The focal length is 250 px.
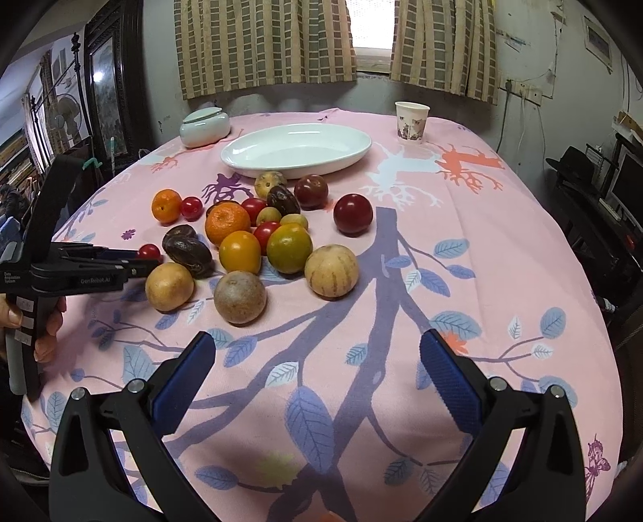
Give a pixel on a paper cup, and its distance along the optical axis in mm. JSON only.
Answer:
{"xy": [411, 121], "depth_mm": 407}

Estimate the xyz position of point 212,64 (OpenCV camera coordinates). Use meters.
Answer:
(-0.515, -0.967, 0.832)

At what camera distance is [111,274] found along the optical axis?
0.455 feet

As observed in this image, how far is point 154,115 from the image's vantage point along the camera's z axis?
1152 millimetres

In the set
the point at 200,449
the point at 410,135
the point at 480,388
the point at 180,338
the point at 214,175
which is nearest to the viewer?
the point at 480,388

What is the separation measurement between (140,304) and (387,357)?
22.0 centimetres

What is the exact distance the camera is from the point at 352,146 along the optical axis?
0.41 m

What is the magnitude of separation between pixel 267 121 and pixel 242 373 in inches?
26.20

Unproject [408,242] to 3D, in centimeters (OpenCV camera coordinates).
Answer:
(9.0, -2.0, 23.5)

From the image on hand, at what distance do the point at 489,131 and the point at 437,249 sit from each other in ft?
3.64

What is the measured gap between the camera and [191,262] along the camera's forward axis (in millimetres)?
195

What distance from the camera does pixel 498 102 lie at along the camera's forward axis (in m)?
0.72

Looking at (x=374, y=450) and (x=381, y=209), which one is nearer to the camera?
(x=374, y=450)

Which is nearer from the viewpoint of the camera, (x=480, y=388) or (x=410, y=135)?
(x=480, y=388)

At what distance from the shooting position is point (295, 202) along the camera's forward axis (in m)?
0.25

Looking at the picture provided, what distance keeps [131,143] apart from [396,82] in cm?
151.5

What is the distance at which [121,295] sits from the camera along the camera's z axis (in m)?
0.20

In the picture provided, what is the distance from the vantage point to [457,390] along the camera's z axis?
0.07 m
